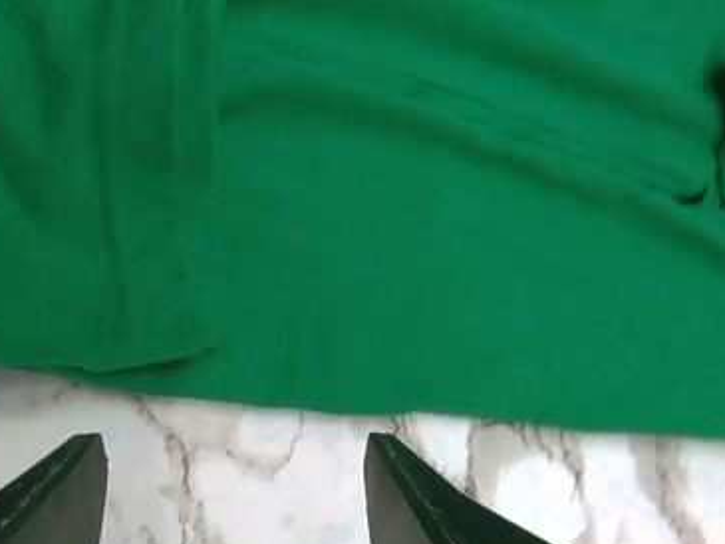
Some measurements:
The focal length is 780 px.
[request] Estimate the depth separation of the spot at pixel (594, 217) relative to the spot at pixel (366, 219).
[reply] 4.9 centimetres.
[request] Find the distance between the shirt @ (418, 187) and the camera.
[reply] 26.4 centimetres, roughly.
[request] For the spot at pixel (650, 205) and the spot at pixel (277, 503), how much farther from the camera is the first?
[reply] 7.8 centimetres behind.
